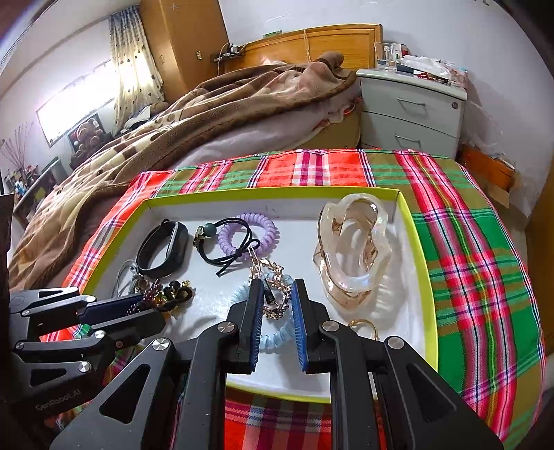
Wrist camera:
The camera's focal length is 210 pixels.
Prompt: How far away from the viewer does the spot at (197, 66) sit (cm)? Number only.
Response: 137.7

Prompt: Depth to the spot at (150, 323), please. [cm] Number only.
Response: 11.5

Prompt: In three-dimensional space, how far apart are the spot at (216, 241) and the spot at (185, 145) (cm)? Number only.
Response: 37.8

